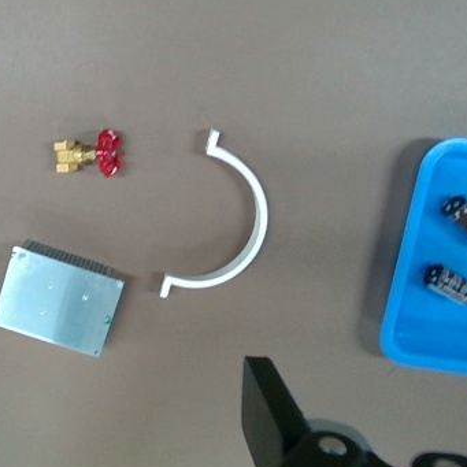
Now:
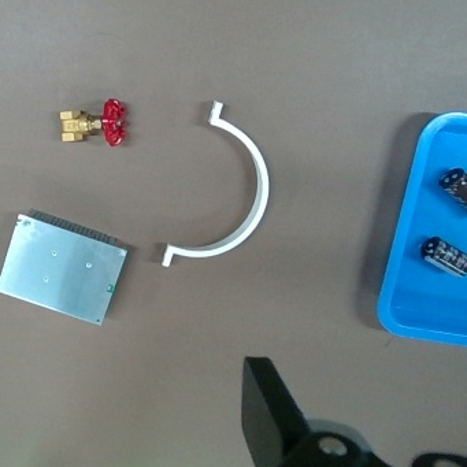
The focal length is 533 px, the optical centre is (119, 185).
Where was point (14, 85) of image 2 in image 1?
[7, 115]
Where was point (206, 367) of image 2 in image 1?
[206, 396]
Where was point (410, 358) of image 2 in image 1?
[413, 385]
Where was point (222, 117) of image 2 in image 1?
[219, 145]
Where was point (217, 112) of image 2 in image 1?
[213, 141]
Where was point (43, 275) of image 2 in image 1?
[39, 308]
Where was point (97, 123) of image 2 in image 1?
[92, 154]
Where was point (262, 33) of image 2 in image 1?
[258, 60]
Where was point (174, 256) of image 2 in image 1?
[172, 287]
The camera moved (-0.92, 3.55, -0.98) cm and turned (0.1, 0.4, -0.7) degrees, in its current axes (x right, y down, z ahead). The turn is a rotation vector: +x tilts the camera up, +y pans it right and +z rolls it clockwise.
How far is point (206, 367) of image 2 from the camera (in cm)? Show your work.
Match in image 1: (206, 396)
Lens distortion: small
Without the rotation = (206, 396) rotated by (-0.1, -0.4, 0.7) degrees = (200, 398)
Parallax in y = 398 - 367 = 31 px
Pixels from centre = 398 - 185 = 213 px
Depth = (focal length · move down - pixels from centre · move ahead) / parallax = (533 · 3.55 - 213 · (-0.98)) / 31 = (1892.15 - (-208.74)) / 31 = 2100.89 / 31 = 67.8 cm
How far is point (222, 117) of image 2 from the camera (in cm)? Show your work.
Match in image 1: (219, 145)
Lens distortion: small
Without the rotation = (219, 145) rotated by (-0.1, -0.4, 0.7) degrees = (216, 147)
Parallax in y = 147 - 117 = 30 px
Pixels from centre = 147 - 185 = -38 px
Depth = (focal length · move down - pixels from centre · move ahead) / parallax = (533 · 3.55 - (-38) · (-0.98)) / 30 = (1892.15 - 37.24) / 30 = 1854.91 / 30 = 61.8 cm
